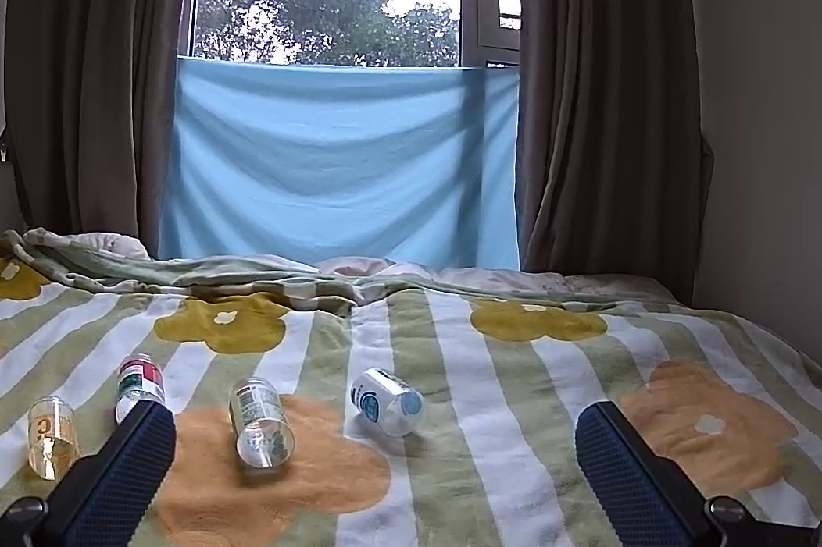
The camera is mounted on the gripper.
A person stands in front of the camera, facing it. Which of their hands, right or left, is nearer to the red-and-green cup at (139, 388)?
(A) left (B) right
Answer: (B) right
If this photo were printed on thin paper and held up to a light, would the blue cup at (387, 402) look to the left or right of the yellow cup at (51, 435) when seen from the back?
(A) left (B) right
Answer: (A) left
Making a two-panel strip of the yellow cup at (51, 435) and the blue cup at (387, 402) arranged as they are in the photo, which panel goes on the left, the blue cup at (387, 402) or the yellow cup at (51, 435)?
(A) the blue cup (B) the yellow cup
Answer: (B) the yellow cup
